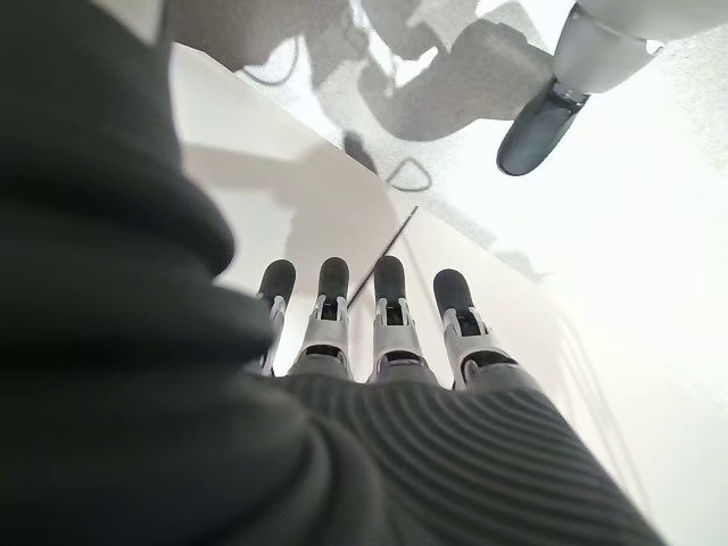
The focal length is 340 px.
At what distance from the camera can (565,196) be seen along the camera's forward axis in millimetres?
499

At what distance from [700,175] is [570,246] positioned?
0.172m

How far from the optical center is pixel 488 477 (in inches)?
2.16

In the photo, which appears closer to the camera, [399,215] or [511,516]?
[511,516]

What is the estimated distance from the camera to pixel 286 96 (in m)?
0.569

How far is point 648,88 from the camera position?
43.0 cm

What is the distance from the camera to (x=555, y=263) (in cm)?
53.3

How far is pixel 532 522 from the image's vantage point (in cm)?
5.0

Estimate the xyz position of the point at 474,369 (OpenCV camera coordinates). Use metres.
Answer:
(0.036, 0.024, 0.087)

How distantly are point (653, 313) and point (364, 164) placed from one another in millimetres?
498

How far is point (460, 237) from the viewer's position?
440mm

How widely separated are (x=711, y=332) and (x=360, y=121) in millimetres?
619

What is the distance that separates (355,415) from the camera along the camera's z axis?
6.4cm

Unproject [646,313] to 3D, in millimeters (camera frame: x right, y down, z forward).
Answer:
(474, 56, 515)

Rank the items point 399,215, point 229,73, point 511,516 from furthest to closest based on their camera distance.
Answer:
1. point 229,73
2. point 399,215
3. point 511,516

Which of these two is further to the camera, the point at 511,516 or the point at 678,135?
the point at 678,135

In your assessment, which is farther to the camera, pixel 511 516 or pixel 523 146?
pixel 523 146

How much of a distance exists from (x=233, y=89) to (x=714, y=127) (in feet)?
2.042

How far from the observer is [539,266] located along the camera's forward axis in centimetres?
54.1

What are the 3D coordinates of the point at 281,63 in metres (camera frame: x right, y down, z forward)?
(-0.086, -0.345, 0.552)

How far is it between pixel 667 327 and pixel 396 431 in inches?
26.33

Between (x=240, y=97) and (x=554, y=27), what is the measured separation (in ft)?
1.372

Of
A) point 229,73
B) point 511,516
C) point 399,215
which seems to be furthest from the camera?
point 229,73
